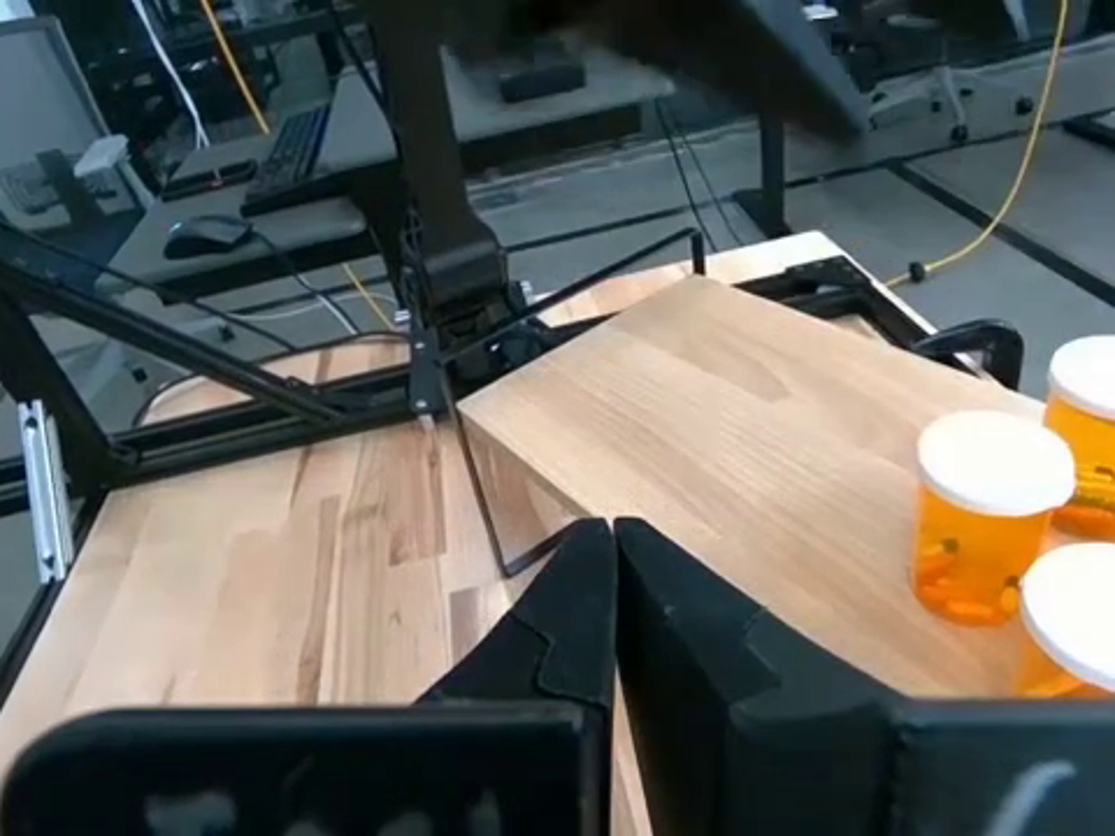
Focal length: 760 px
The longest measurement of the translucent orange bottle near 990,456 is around 7.5 centimeters.
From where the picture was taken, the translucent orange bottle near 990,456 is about 24.4 centimeters away.
